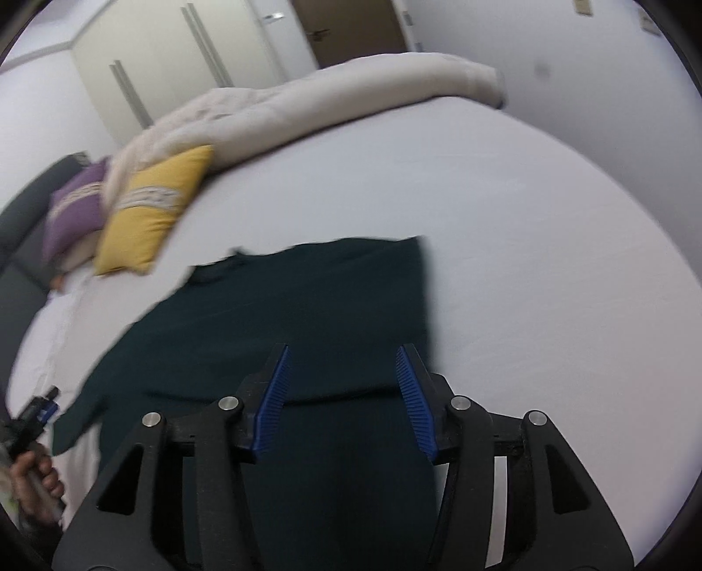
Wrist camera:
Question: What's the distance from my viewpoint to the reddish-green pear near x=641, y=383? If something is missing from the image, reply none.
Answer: none

Question: Where in the image do you see a dark green sweater, and how far from the camera (in inches)? If something is missing from the image, reply none.
Answer: x=307, y=308, 8.6 inches

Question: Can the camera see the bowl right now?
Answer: No.

